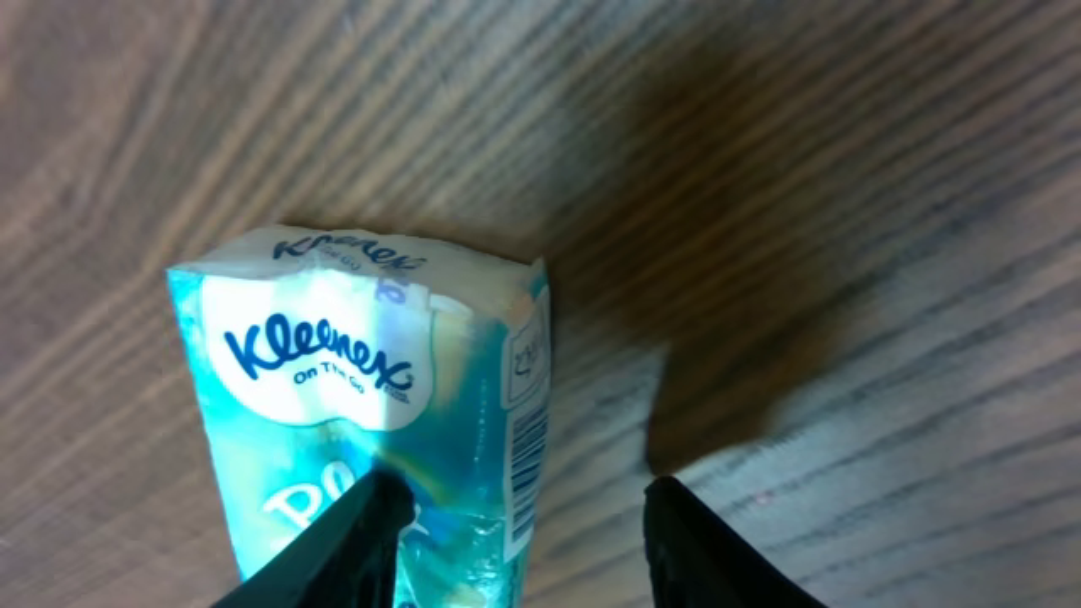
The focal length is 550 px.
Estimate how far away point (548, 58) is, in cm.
7.8
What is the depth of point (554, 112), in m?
0.08
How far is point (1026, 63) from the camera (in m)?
0.07
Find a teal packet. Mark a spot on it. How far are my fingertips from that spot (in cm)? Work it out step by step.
Where the fingertips would meet: at (534, 502), depth ≈ 9.5 cm
Teal packet: at (365, 336), depth ≈ 7.9 cm
Ahead = object depth − fingertip depth = 7.9 − 9.5 = -1.6 cm
Right of the fingertips ≈ -2.4 cm
Down from the fingertips ≈ -3.0 cm
Straight-line distance = √(ahead² + right² + down²) = √((-1.6)² + (-2.4)² + (-3.0)²) = 4.2 cm
